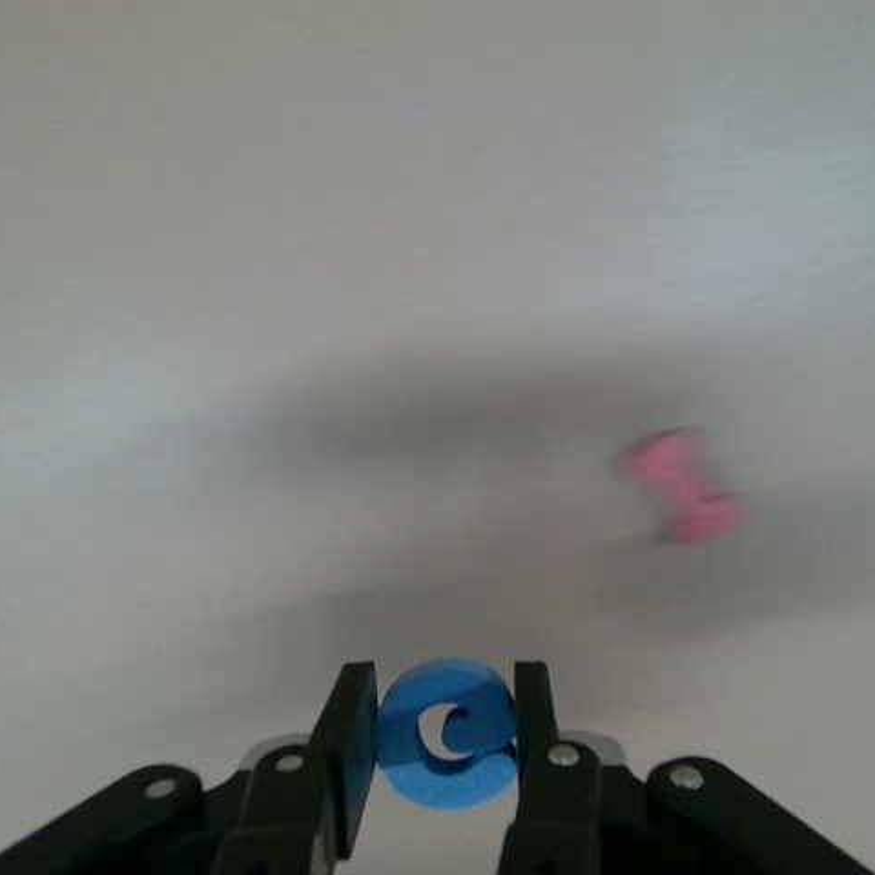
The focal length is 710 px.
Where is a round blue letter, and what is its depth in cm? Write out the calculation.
Position in the image: (445, 735)
Opposite edges: (446, 658), (446, 808)
Apparent size = 808 − 658 = 150 px
Real size ≈ 3.0 cm
Depth = focal length × real size ÷ apparent size = 710 × 3.0 ÷ 150 = 14.2 cm
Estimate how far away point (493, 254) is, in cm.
20.0
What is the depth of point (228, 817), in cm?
10.9
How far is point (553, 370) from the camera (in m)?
0.202
